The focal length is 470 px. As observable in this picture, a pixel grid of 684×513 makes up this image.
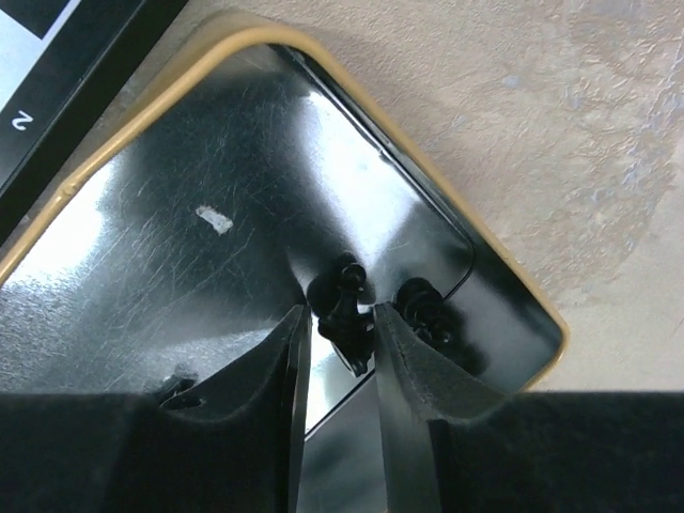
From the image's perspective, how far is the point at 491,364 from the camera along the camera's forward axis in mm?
139

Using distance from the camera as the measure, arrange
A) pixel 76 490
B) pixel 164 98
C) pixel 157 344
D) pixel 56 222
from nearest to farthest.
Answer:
pixel 76 490, pixel 164 98, pixel 56 222, pixel 157 344

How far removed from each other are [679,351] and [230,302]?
0.238 m

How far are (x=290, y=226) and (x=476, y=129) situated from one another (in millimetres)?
63

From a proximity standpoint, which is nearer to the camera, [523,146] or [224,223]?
[224,223]

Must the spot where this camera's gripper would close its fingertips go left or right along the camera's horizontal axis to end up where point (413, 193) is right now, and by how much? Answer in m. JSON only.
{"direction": "right", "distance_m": 0.022}

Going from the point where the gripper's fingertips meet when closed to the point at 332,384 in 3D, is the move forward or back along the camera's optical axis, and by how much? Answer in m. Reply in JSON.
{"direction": "forward", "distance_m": 0.019}

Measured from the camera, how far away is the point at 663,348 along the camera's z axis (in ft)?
0.773

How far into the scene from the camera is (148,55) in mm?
93

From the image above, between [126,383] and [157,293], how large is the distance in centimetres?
3.4

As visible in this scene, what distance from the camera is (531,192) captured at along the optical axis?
0.159m

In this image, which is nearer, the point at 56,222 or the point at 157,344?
the point at 56,222

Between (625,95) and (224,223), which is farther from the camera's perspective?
(625,95)

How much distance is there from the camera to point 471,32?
12.6cm

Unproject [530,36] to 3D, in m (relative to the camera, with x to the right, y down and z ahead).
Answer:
(0.054, -0.062, 0.131)

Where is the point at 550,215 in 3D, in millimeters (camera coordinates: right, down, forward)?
(75, -15, 167)

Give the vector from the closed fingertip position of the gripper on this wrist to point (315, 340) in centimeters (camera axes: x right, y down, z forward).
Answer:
(-0.9, 1.1, 0.7)

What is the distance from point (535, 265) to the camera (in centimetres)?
17.6

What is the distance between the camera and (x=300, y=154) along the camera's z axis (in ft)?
0.408

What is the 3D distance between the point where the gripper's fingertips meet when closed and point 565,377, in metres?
0.135

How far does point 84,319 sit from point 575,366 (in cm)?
20.6

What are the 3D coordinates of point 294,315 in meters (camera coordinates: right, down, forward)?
(-0.013, 0.017, 0.129)

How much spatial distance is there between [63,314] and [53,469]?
11.1 centimetres

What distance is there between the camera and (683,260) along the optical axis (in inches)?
8.04

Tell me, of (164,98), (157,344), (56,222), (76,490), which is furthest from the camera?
(157,344)

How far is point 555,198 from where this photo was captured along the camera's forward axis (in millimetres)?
163

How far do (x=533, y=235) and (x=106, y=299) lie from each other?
142 millimetres
